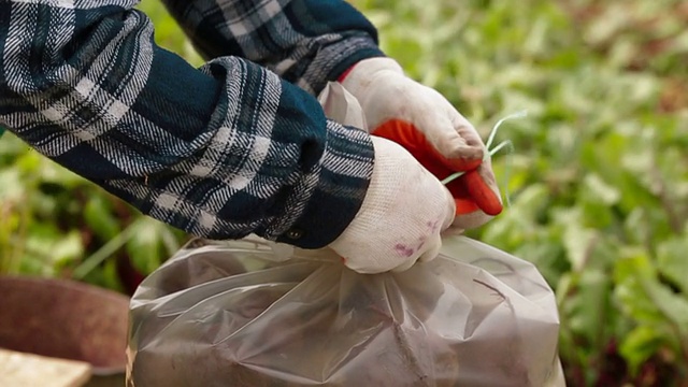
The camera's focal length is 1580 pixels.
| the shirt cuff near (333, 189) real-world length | 0.3 feet |
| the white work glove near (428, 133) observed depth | 4.3 feet |
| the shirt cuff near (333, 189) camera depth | 4.0 feet |
